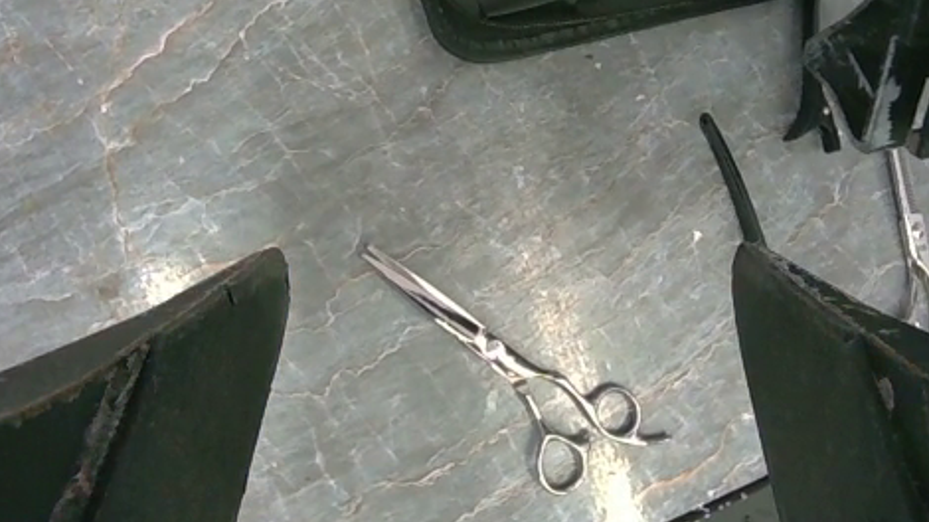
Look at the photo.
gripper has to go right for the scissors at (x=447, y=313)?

no

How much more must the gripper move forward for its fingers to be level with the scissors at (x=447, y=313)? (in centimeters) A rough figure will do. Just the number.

9

